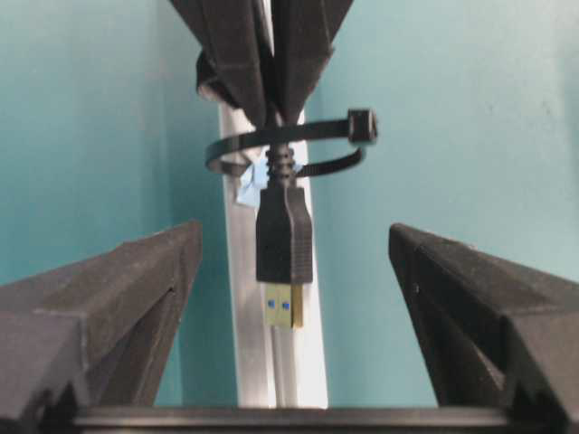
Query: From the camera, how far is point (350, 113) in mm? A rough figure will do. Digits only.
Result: 125
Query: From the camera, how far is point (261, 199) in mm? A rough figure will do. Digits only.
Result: 161
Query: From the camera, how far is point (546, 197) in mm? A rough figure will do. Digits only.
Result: 230
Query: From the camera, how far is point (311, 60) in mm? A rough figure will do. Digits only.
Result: 143
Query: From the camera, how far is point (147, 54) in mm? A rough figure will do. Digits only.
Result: 224
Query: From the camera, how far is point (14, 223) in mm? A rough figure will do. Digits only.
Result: 215
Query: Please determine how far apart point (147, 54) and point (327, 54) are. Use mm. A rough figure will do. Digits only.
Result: 105
